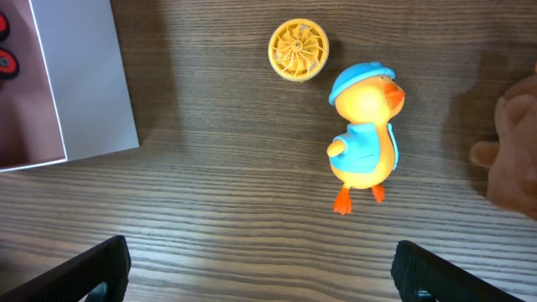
Prompt: What left-right and up-down translation of the end effector aligns it with the duck at pixel <366, 97>, leaving depth alone?
[a] 0.075 metres left, 0.022 metres up
[b] 0.075 metres right, 0.022 metres down
[c] 0.075 metres left, 0.022 metres down
[d] 0.075 metres right, 0.022 metres up
Response: d

Prompt: Compute the depth of the brown plush at pixel <508, 156> in camera coordinates.
[a] 0.096 metres
[b] 0.451 metres
[c] 0.208 metres
[d] 0.977 metres
Response: c

Prompt: How far is the brown plush at pixel <508, 156> laterally from where the fingertips are?
[a] 0.186 metres left
[b] 0.186 metres right
Response: b

Prompt: How far must the end effector move forward until its tips are level with the duck at pixel <366, 97>?
[a] 0.280 metres
[b] 0.132 metres
Response: b

